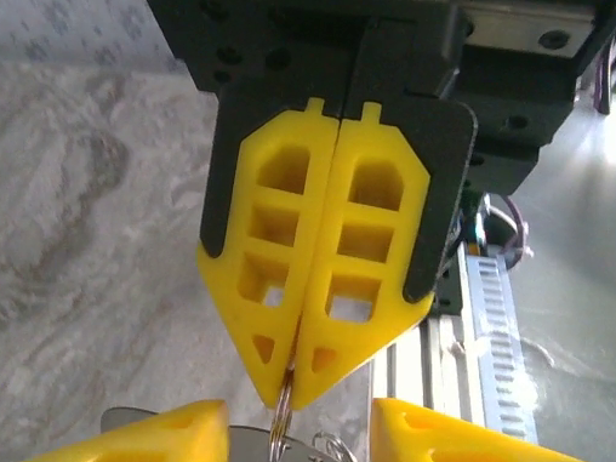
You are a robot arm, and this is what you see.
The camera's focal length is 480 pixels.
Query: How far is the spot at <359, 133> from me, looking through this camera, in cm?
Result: approx. 9.6 centimeters
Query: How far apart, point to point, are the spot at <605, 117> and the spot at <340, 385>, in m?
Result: approx. 0.529 meters
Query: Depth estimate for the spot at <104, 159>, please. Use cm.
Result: approx. 54.8 centimeters
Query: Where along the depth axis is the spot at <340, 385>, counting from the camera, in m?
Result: approx. 0.387 meters
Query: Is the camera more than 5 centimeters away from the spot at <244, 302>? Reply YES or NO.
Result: YES
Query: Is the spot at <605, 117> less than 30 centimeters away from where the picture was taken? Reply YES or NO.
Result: NO
